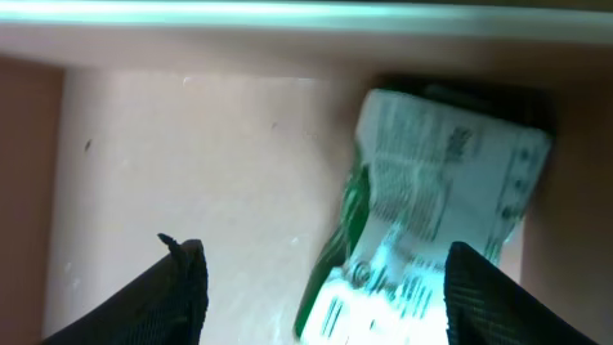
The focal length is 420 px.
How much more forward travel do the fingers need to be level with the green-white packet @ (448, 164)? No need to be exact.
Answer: The gripper's remaining advance to be level with the green-white packet @ (448, 164) is 3 cm.
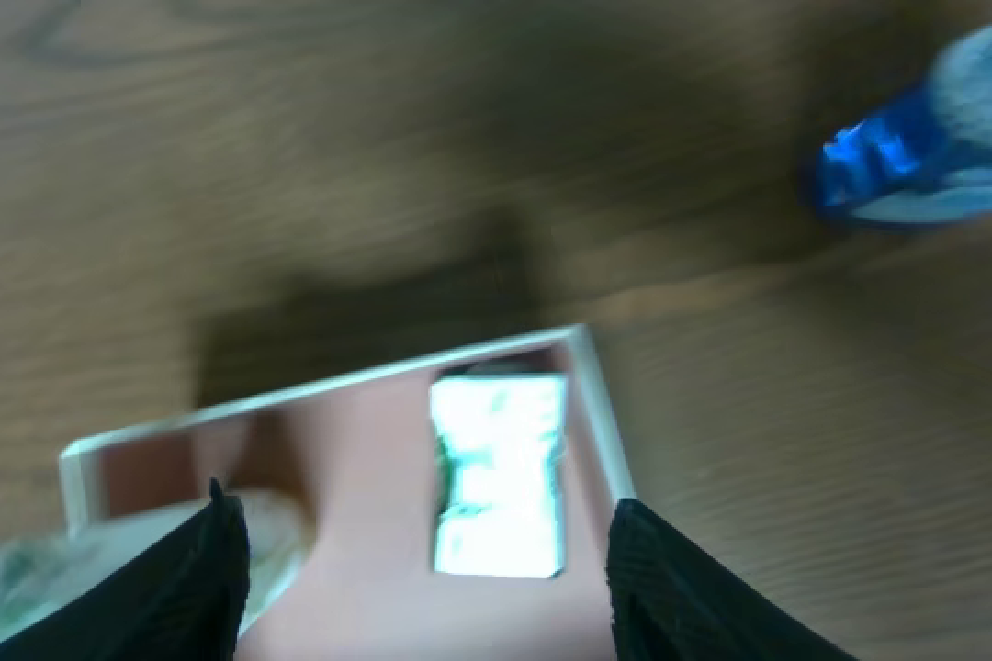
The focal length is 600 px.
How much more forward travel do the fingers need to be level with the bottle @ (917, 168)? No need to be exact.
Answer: The gripper's remaining advance to be level with the bottle @ (917, 168) is 15 cm.
